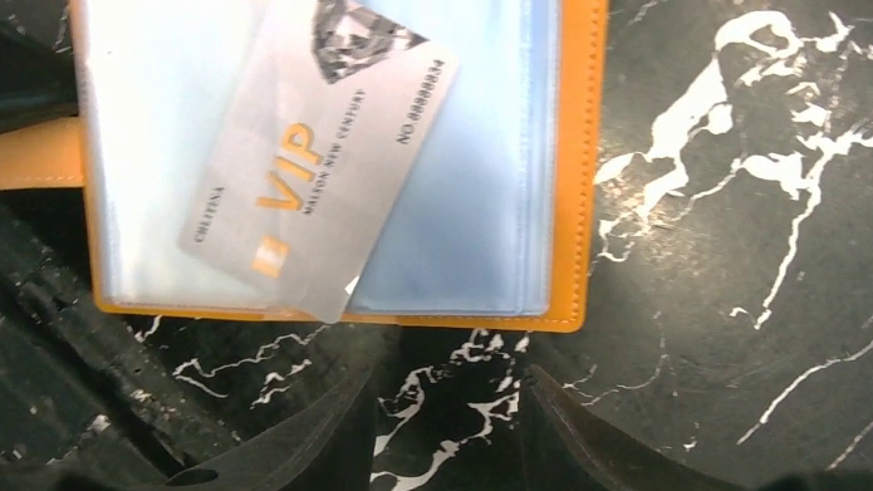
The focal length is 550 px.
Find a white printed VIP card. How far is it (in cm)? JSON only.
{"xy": [347, 78], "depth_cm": 15.0}
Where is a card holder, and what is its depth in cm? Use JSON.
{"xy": [47, 141], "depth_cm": 16.4}
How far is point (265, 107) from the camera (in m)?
0.153
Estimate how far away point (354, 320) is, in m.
0.174
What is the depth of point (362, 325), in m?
0.179
